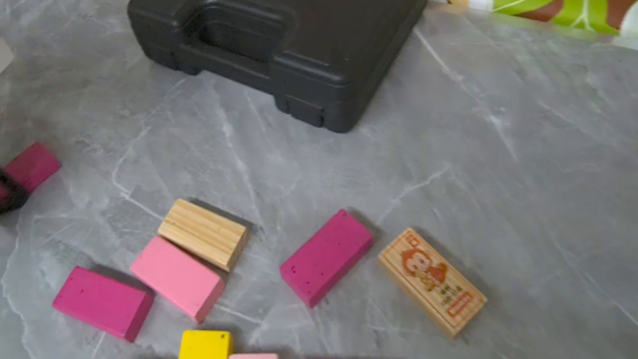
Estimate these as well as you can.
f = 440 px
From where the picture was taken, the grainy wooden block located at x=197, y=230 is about 32 centimeters away.
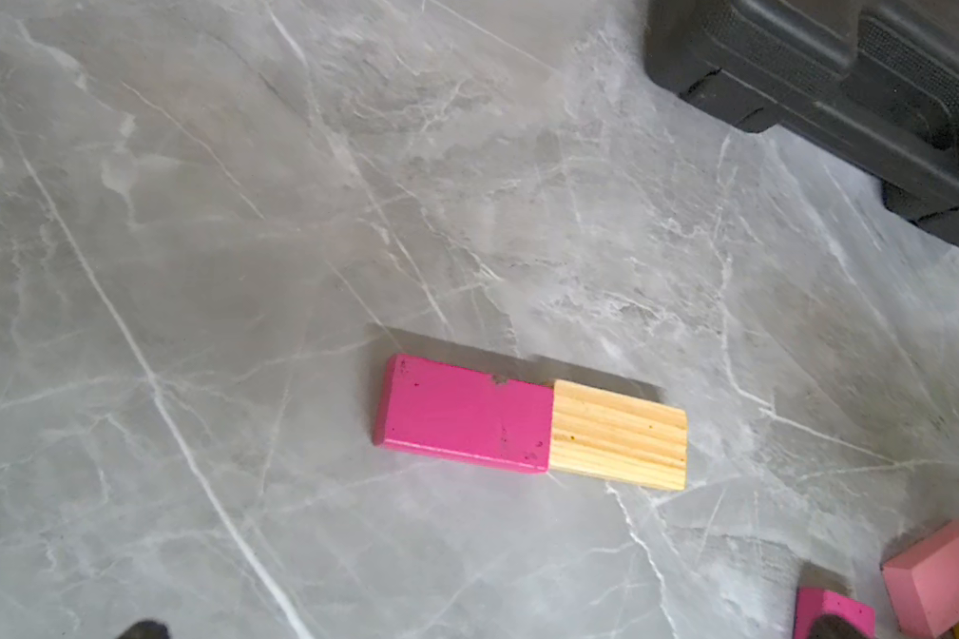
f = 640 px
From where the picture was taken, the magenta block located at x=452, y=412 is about 21 centimeters away.
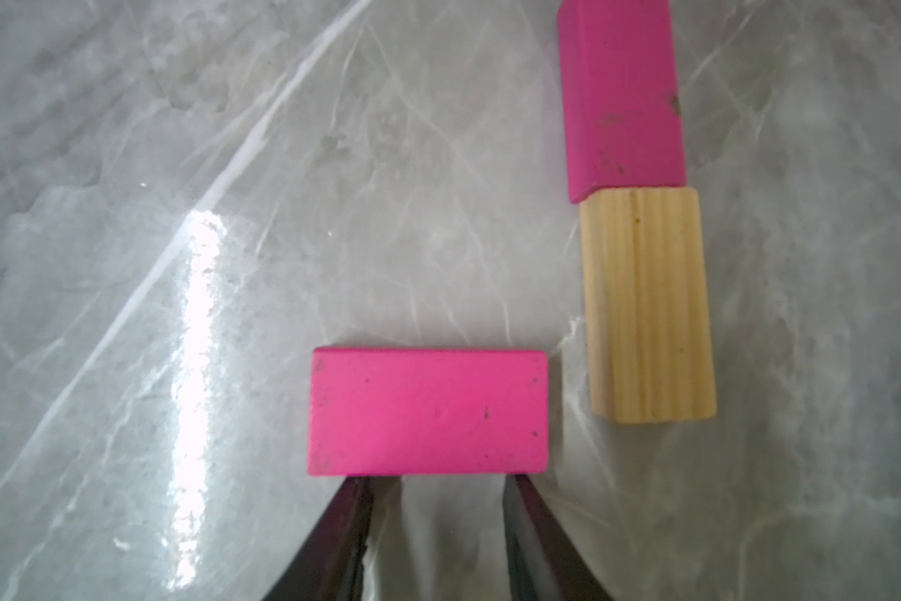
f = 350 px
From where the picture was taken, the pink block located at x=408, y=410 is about 9 centimeters away.
